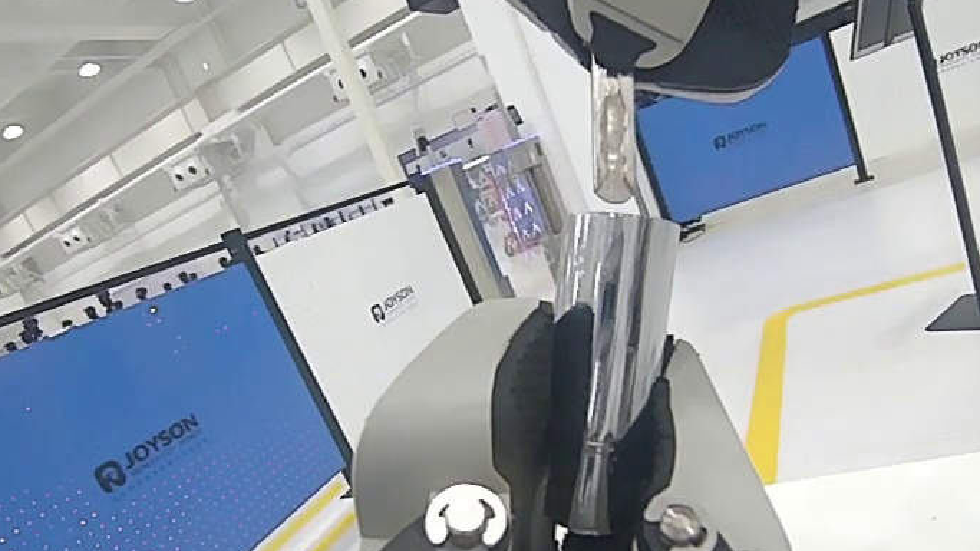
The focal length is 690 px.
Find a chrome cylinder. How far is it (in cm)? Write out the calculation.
Pixel: (619, 257)
Edges: (582, 533), (623, 214)
Apparent size = sqrt((623 - 582)^2 + (533 - 214)^2) = 322 px
True size: about 4.9 cm
Distance from the camera = focal length * true size / apparent size = 690 * 4.9 / 322 = 10.5 cm
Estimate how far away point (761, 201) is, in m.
5.253
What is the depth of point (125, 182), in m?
5.834
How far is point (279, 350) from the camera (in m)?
2.756
